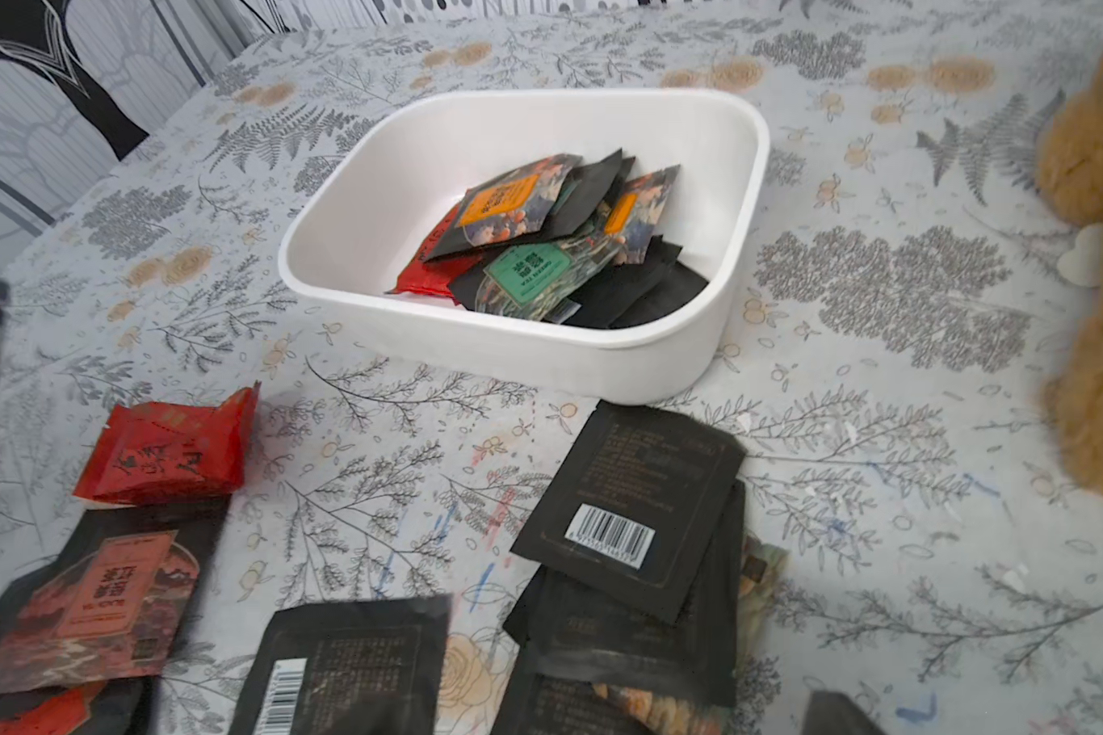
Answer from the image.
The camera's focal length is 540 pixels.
To stop the red sachet at (x=169, y=451) from being pushed sideways into the black barcode sachet at (x=606, y=531), which side of the red sachet at (x=169, y=451) should a stopper go on, right or left, as the camera sees it? right
Which horizontal direction in the camera image points from the red sachet at (x=169, y=451) toward the black barcode sachet at (x=606, y=531): right or left? right
